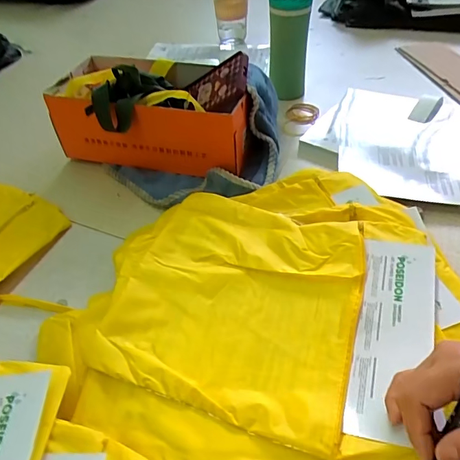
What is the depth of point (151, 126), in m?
0.57
